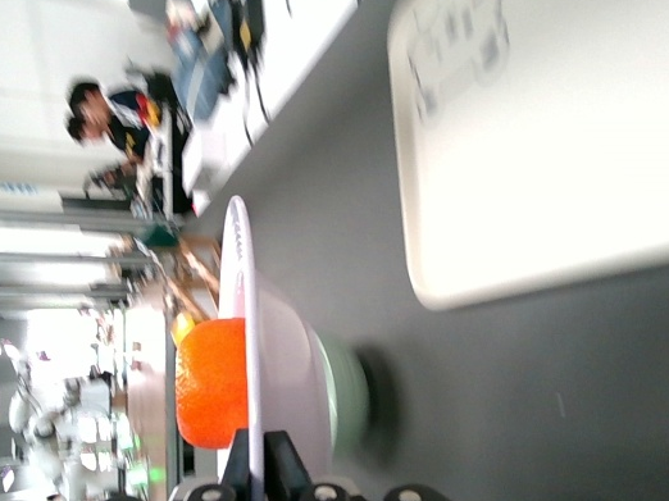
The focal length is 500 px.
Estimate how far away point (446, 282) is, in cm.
39.3
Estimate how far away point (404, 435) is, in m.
0.447
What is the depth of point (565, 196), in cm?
29.5
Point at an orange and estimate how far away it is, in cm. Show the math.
Position in the image: (210, 372)
Opposite edges: (208, 320), (213, 447)
Span in pixels = √((213 - 208)² + (447 - 320)²) = 127 px
Real span ≈ 5.2 cm
Depth = focal length × real span / span in pixels = 500 × 5.2 / 127 = 20.5 cm
